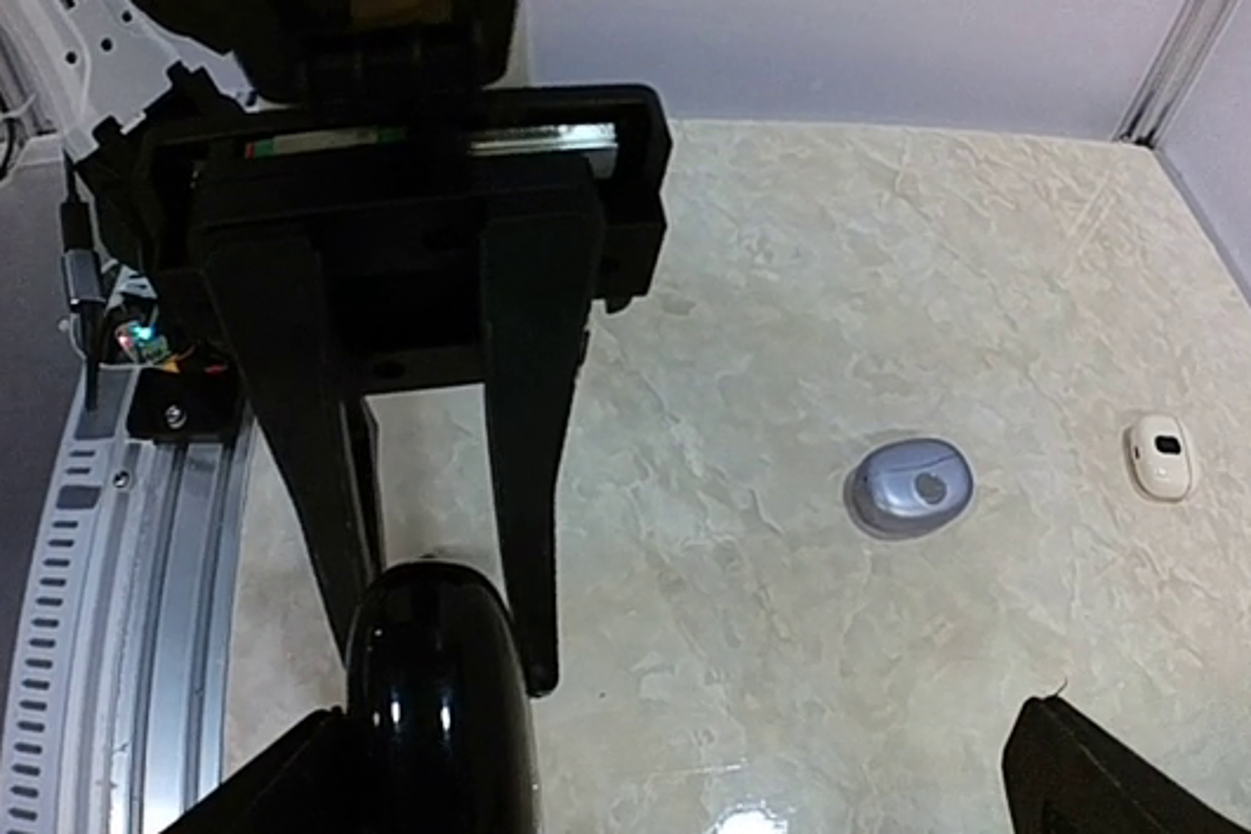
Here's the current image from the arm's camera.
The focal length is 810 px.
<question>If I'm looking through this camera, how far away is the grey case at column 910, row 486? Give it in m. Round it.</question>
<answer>Looks like 0.38 metres.</answer>
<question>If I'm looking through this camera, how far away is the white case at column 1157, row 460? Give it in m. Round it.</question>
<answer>Looks like 0.41 metres.</answer>
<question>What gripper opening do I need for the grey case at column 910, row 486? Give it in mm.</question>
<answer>Around 66 millimetres, I'd say.</answer>
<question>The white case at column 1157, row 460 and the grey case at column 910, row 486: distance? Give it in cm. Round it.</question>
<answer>roughly 17 centimetres</answer>
